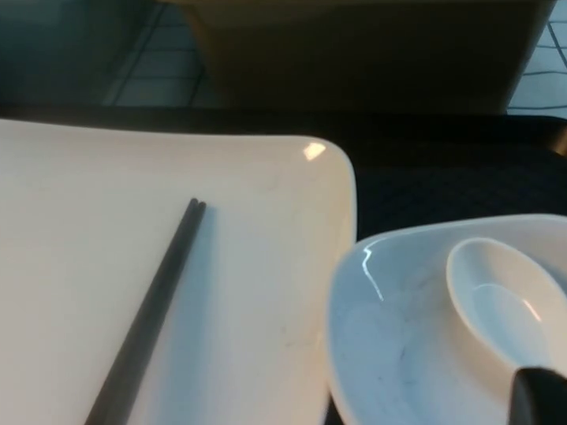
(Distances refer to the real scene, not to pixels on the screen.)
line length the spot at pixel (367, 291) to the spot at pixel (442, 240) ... 4.0 cm
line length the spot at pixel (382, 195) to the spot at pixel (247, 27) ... 11.0 cm
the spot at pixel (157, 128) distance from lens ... 42.1 cm
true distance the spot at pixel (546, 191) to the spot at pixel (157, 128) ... 21.9 cm
